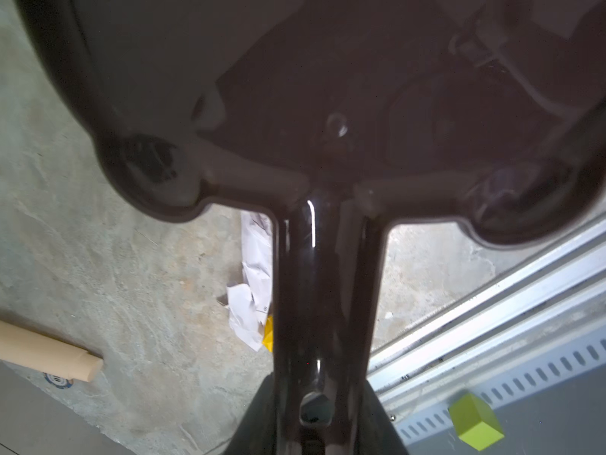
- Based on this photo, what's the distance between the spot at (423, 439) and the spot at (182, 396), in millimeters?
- Around 303 millimeters.
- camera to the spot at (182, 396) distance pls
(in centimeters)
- Looks like 32.4 centimeters.
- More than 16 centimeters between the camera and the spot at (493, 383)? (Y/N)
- Y.
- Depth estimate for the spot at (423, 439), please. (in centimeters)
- That's 28.3 centimeters.
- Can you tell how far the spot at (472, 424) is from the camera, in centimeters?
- 22.6 centimeters.
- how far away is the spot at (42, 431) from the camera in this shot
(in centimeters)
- 38.1 centimeters or so.
